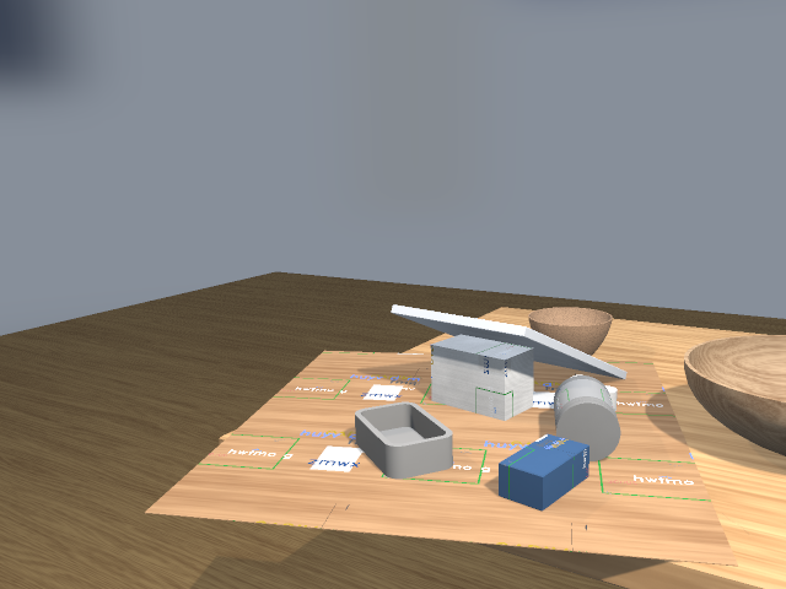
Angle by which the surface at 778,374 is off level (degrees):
49
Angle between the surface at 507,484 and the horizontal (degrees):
90
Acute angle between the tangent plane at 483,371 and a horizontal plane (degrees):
90
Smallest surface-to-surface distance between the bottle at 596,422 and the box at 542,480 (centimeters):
1.2
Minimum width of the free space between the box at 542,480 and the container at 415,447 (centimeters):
5.6
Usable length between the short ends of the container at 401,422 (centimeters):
7.9
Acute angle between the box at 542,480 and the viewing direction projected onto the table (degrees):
42
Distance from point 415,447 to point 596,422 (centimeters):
14.2
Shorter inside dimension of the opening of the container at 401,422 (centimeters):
4.7
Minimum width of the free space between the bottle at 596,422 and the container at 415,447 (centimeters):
8.2
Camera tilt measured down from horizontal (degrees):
12
